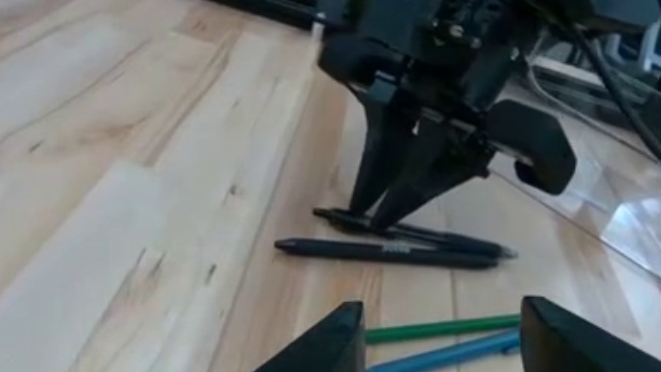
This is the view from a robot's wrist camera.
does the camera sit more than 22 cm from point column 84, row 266 yes
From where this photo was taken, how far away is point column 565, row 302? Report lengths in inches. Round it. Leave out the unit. 14
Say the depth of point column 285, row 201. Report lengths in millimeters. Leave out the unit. 372
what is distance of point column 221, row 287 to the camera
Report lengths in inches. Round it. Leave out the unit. 12
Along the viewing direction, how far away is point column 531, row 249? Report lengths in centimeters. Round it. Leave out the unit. 40
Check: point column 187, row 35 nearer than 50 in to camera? yes
